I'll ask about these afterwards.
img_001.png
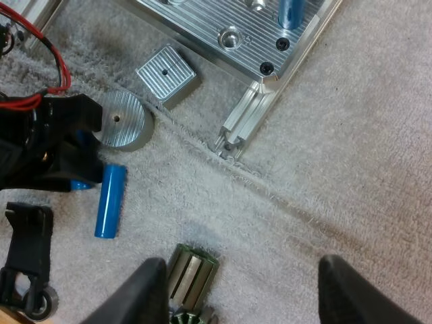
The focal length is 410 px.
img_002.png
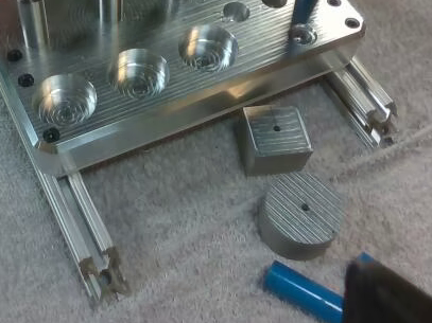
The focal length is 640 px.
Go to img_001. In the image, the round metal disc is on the left.
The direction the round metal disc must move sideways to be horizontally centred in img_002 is left.
